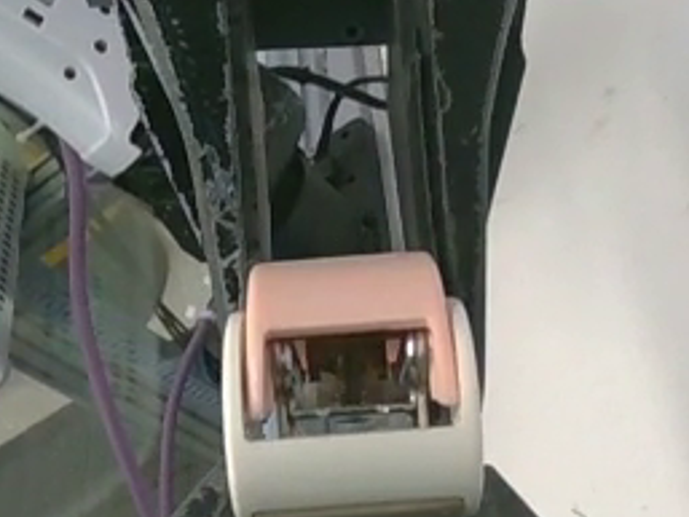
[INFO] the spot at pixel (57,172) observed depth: 91.8 cm.
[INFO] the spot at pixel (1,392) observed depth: 78.3 cm.
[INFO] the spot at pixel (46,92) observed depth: 45.8 cm.
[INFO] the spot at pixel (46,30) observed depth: 45.3 cm.
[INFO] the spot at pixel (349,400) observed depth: 11.6 cm.
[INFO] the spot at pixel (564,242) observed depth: 48.5 cm.
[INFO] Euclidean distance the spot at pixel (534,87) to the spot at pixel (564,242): 10.9 cm.
